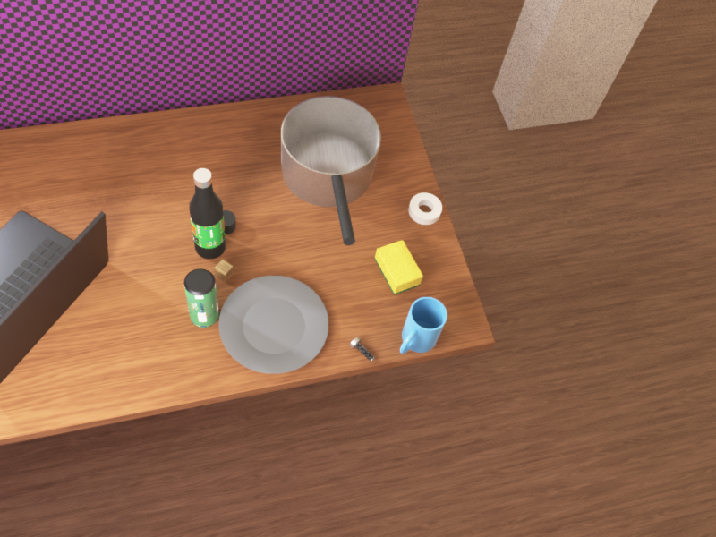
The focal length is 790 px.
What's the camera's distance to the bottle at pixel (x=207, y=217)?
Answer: about 1.41 meters
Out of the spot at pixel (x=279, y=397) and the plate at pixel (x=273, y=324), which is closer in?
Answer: the plate at pixel (x=273, y=324)
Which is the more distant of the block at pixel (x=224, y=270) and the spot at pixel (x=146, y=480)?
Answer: the spot at pixel (x=146, y=480)
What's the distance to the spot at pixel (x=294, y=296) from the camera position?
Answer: about 1.49 meters
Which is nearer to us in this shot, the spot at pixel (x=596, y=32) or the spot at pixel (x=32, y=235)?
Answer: the spot at pixel (x=32, y=235)
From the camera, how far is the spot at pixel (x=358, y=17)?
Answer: about 1.64 meters
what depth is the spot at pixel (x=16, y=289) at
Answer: about 1.44 meters
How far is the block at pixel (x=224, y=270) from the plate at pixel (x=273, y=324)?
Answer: about 0.14 meters
